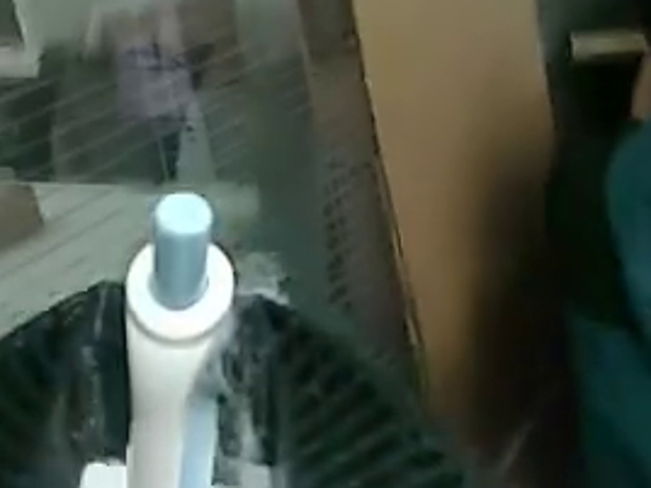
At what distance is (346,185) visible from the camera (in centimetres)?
126.1

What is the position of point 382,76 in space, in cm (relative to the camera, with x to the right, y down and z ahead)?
(6.5, -18.9, 123.6)

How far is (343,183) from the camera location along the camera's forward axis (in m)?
1.261

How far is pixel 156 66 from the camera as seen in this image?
1.029 metres

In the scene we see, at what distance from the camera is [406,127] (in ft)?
4.184

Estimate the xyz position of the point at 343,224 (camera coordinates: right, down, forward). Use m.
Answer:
(0.021, -0.023, 1.271)

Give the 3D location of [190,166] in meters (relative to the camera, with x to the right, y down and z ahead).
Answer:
(-0.133, -0.076, 1.072)

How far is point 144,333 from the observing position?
129mm

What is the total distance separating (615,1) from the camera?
181.2cm

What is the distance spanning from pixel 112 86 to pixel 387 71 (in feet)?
1.229

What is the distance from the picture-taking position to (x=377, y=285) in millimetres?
1290

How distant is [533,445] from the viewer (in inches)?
57.60

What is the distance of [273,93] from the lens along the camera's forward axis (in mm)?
1168
